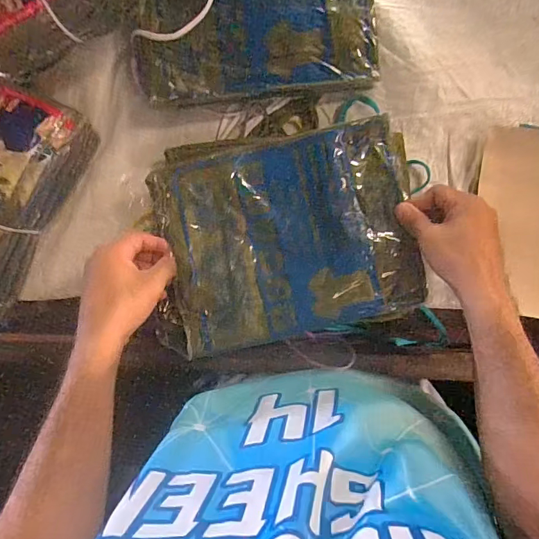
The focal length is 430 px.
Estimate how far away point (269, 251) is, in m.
0.459
